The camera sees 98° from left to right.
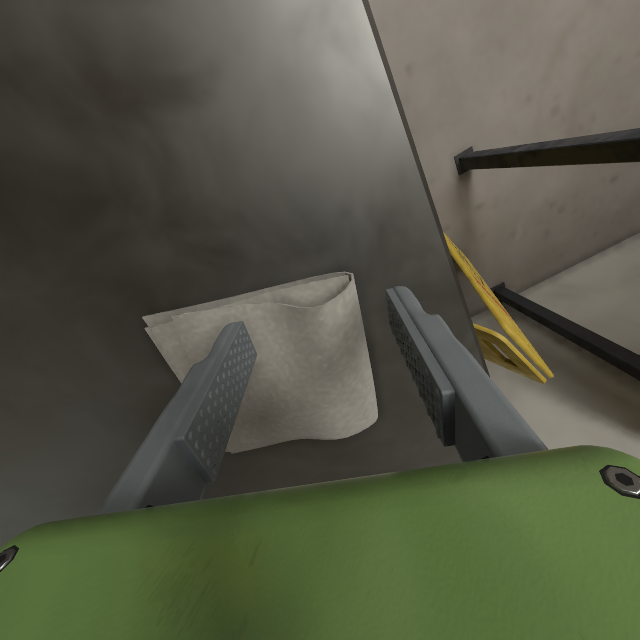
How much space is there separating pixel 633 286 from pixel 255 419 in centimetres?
136.3

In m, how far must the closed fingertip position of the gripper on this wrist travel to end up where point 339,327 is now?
0.02

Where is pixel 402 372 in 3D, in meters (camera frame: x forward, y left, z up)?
(0.212, -0.063, -0.040)

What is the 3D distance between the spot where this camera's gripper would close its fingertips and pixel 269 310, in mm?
35

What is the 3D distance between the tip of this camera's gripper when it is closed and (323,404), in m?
0.07

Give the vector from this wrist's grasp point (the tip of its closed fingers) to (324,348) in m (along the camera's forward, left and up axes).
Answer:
(0.015, -0.004, -0.017)

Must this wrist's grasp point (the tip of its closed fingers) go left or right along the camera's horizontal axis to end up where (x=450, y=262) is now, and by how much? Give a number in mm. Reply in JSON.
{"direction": "right", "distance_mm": 84}

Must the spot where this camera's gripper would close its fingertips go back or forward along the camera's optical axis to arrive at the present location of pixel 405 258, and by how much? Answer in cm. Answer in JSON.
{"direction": "forward", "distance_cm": 2.4}

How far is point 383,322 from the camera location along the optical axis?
7.47 inches

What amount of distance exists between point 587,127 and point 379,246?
1.30 metres

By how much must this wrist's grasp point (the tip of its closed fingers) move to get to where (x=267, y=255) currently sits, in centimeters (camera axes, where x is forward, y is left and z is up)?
(1.5, 2.9, 3.7)

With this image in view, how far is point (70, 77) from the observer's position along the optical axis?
11.8cm

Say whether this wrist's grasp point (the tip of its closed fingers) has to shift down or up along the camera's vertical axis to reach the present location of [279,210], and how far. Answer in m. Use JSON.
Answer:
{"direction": "up", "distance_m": 0.059}

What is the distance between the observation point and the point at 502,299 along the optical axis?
1136 mm

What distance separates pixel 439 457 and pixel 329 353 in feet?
0.61

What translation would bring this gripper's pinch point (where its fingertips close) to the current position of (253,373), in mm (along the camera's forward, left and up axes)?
(40, 43, -37)

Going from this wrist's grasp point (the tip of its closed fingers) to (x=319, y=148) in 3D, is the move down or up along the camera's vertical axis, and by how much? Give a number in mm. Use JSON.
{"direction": "up", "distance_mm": 85}

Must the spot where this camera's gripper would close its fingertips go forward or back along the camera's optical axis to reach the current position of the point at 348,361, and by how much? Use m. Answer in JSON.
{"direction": "forward", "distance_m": 0.027}

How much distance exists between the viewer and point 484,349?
26.27 inches

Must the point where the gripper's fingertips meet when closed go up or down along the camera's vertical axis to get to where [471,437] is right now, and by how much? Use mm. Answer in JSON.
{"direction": "down", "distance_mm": 28}
